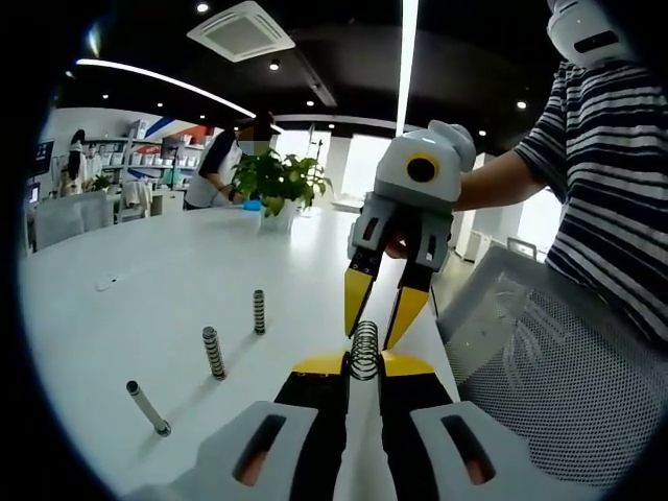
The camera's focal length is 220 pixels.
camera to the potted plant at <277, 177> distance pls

0.710 m

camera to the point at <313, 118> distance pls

4.011 m

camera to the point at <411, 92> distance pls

2.683 m

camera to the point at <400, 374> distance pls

0.083 m

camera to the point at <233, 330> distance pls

0.241 m

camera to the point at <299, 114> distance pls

3.984 m

